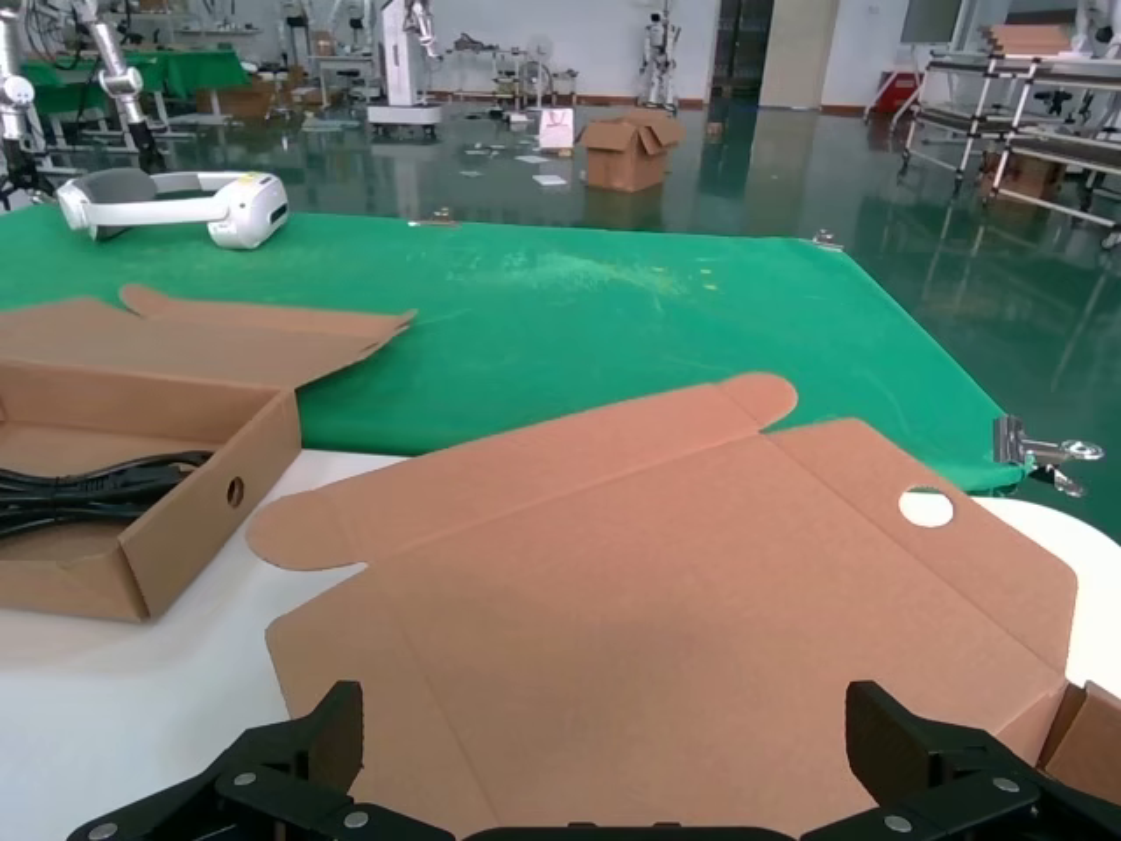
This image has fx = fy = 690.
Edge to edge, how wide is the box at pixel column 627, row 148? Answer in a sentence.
For the box at pixel column 627, row 148, the width is 0.47m.
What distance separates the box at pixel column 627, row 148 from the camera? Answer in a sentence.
Seen from the camera, the box at pixel column 627, row 148 lies at a depth of 3.32m.
